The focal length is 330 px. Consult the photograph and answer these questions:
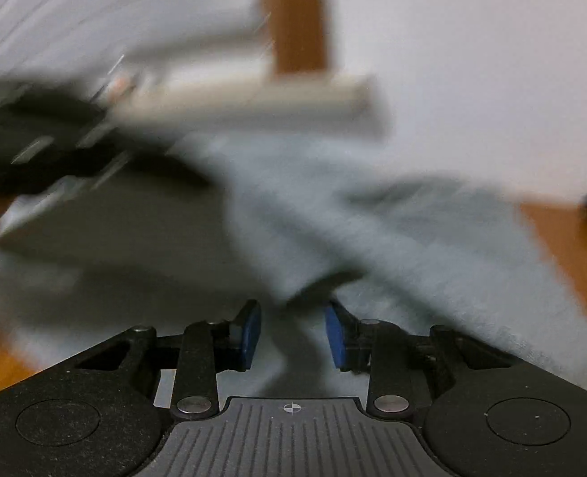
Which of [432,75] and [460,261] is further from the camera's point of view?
[432,75]

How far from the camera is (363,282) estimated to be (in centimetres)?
23.2

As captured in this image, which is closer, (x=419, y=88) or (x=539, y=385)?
(x=539, y=385)

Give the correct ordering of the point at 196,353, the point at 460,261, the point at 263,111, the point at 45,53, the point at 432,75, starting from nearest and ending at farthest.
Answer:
the point at 196,353, the point at 460,261, the point at 432,75, the point at 263,111, the point at 45,53

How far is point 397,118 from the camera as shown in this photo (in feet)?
1.109

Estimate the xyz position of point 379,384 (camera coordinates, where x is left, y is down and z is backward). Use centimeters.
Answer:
(-1.9, 3.2, -6.6)

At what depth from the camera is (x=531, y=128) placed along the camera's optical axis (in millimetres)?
275

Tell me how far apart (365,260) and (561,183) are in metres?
0.264

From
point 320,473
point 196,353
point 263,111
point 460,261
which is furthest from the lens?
point 263,111

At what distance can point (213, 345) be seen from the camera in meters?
0.085

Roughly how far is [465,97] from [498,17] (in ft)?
0.323

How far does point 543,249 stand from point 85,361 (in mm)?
341

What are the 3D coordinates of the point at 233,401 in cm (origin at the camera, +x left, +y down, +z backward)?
(1.2, 3.3, -6.2)

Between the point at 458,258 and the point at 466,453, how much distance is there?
0.214 meters

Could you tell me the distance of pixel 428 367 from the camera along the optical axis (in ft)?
0.256

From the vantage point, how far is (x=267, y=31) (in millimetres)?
327

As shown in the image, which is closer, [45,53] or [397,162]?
[397,162]

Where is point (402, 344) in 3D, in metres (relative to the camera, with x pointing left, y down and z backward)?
(-0.029, 0.029, -0.084)

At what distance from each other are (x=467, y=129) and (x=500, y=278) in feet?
0.590

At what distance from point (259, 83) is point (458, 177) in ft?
0.846

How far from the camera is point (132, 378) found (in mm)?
66

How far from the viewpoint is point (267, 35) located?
33.1 cm

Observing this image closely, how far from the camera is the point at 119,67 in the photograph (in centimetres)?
53.0
